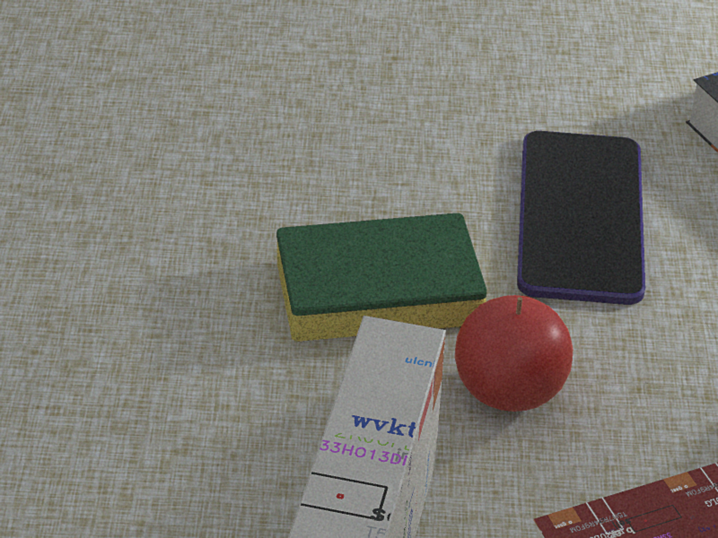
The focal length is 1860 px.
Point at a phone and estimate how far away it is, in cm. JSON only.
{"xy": [581, 219], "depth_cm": 108.8}
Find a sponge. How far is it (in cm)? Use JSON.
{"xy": [378, 274], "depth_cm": 102.0}
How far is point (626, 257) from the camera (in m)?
1.063
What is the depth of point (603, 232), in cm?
107.9
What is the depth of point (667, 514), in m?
0.891
